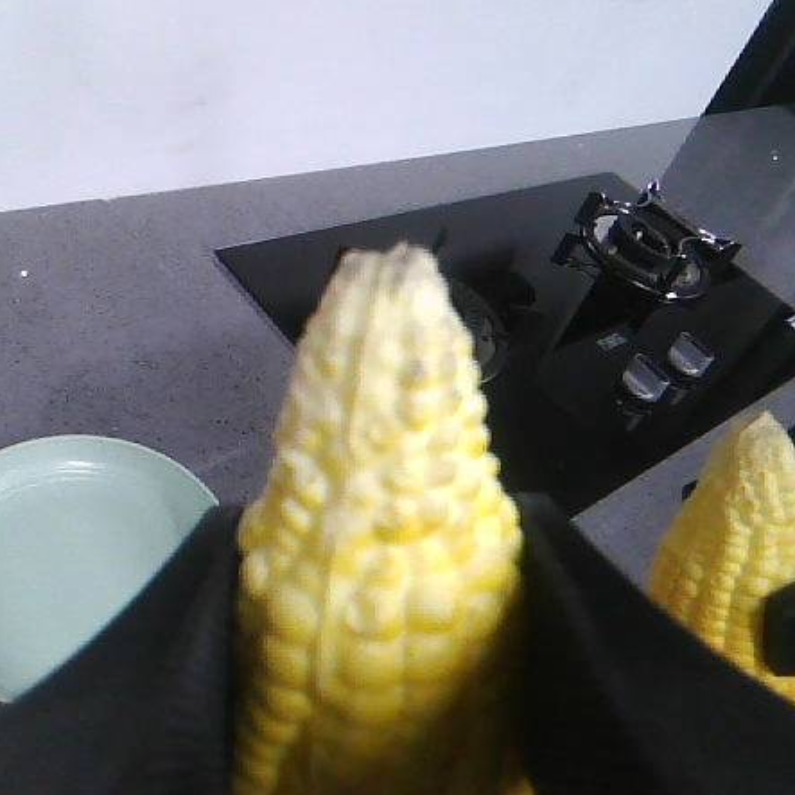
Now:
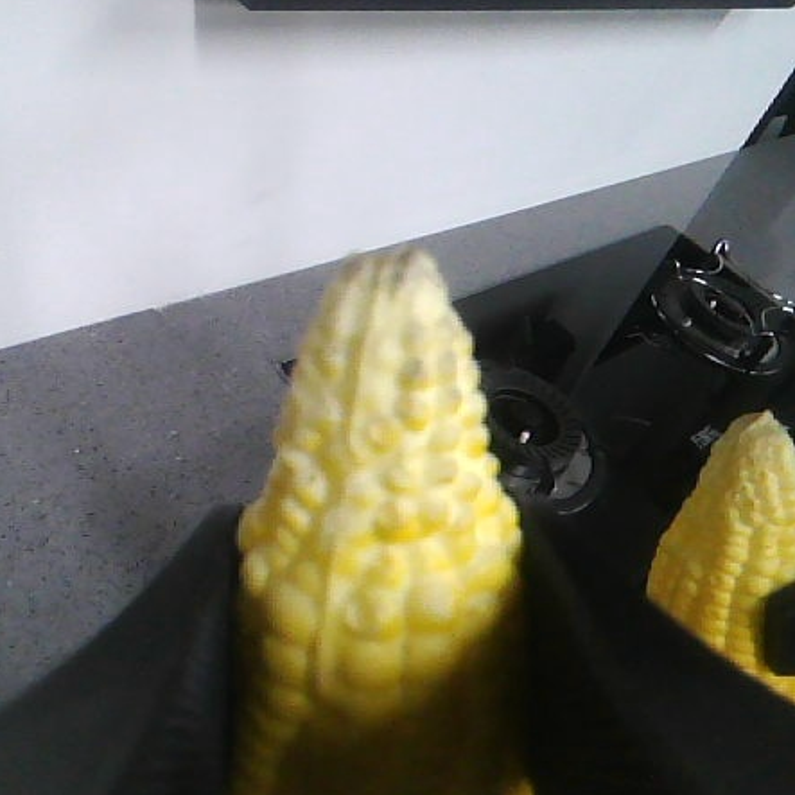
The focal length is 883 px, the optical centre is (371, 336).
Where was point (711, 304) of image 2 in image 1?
[637, 235]
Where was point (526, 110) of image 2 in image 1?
[464, 49]
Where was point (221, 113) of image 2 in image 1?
[157, 16]
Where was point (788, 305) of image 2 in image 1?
[709, 238]
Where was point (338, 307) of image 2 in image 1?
moved
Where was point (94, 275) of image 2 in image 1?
[44, 160]
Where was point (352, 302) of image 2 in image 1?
moved
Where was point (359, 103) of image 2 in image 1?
[292, 21]
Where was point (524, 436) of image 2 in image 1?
hidden
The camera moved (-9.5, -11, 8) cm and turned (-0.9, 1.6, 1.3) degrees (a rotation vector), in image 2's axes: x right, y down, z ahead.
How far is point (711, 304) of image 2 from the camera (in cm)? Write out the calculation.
Same point in image 1: (637, 235)
Lens distortion: small
Corrected for the turn = (637, 235) rotated by (0.9, -1.6, -1.3) degrees = (608, 216)
Shift in x = 608 - 711 = -103 px
Pixels from centre = 608 - 371 = 237 px
Depth = (focal length · move right - pixels from centre · move ahead) / shift = (883 · (-9.5) - 237 · 8) / (-103) = (-8388.5 - 1896) / (-103) = -10284.5 / (-103) = 99.8 cm
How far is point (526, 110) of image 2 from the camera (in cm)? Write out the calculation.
Same point in image 1: (464, 49)
Lens distortion: small
Corrected for the turn = (464, 49) rotated by (0.9, -1.6, -1.3) degrees = (433, 33)
Shift in x = 433 - 526 = -93 px
Pixels from centre = 433 - 371 = 62 px
Depth = (focal length · move right - pixels from centre · move ahead) / shift = (883 · (-9.5) - 62 · 8) / (-93) = (-8388.5 - 496) / (-93) = -8884.5 / (-93) = 95.5 cm
